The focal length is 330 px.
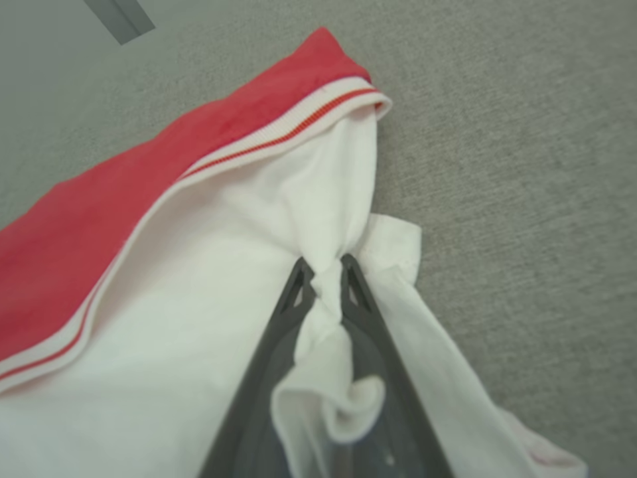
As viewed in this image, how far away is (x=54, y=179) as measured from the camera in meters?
0.172

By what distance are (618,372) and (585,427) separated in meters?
0.015

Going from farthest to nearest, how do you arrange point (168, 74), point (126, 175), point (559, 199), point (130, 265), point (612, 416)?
1. point (168, 74)
2. point (126, 175)
3. point (130, 265)
4. point (559, 199)
5. point (612, 416)

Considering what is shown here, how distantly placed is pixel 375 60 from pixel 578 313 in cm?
12.0

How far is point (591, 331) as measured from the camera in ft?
0.255

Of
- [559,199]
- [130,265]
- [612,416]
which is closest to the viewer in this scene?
[612,416]

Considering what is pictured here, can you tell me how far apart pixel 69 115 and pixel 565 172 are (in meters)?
0.271

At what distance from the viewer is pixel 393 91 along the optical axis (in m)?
0.129

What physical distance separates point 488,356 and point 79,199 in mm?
168

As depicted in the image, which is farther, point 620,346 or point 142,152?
point 142,152

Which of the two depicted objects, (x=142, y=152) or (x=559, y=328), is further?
(x=142, y=152)

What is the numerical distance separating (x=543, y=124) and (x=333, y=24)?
0.114 metres

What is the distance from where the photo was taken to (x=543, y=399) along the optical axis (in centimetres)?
7.5

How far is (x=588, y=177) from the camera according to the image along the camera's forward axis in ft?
0.306

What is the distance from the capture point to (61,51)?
537 millimetres

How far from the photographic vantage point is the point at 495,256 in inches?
3.58

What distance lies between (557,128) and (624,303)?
0.056 metres

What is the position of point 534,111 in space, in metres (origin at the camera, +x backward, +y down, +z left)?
(-0.107, -0.042, -0.071)

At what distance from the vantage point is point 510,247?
0.091 meters

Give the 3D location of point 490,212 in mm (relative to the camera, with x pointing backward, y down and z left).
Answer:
(-97, -8, -51)

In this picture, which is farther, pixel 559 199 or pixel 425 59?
pixel 425 59

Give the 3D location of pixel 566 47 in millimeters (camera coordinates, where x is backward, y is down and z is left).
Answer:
(-116, -69, -90)

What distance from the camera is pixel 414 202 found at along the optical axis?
0.342 ft
